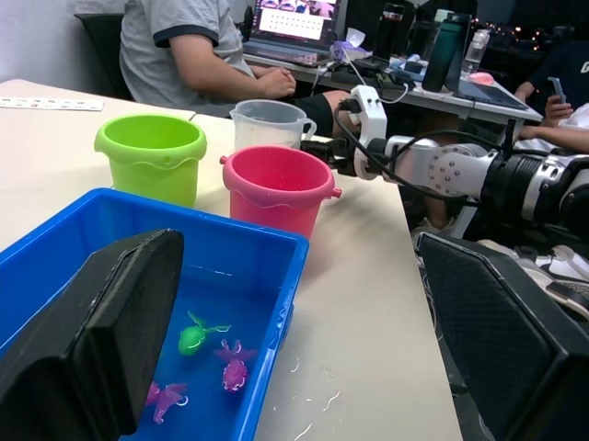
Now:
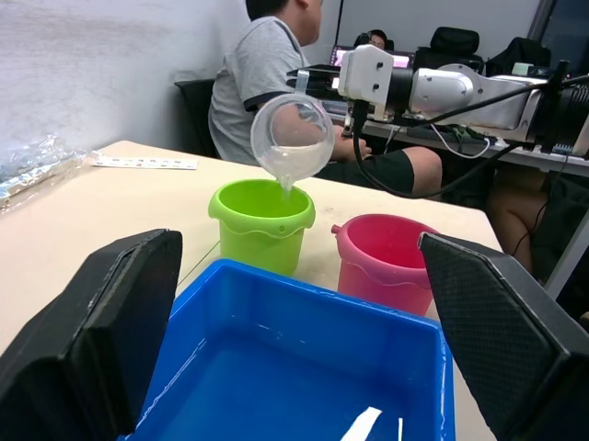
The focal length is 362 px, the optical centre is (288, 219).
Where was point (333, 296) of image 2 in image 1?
[207, 217]
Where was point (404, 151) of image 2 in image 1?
[324, 94]
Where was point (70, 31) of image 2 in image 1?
out of view
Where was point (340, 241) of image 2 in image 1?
[224, 170]
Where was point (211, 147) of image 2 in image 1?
[124, 89]
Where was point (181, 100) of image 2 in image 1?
[85, 36]
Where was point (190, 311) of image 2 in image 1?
[61, 236]
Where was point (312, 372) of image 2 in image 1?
[195, 290]
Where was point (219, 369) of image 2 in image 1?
hidden
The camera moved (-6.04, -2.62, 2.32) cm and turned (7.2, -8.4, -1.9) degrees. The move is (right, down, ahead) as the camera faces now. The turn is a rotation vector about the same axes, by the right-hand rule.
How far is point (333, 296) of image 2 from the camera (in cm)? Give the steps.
Same point in image 1: (207, 217)
Lens distortion: small
With the camera's turn undone = (207, 217) rotated by (-7.2, 8.4, 1.9) degrees = (260, 261)
Parallax in x = 260 - 333 = -73 px
Pixels from centre = 260 - 288 = -28 px
Depth = (focal length * move right - pixels from centre * move ahead) / parallax = (362 * (-6.04) - (-28) * 2.32) / (-73) = (-2186.48 - (-64.96)) / (-73) = -2121.52 / (-73) = 29.1 cm
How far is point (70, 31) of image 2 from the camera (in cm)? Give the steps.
Same point in image 1: out of view, so can't triangulate
Depth by eye ≈ 67.7 cm
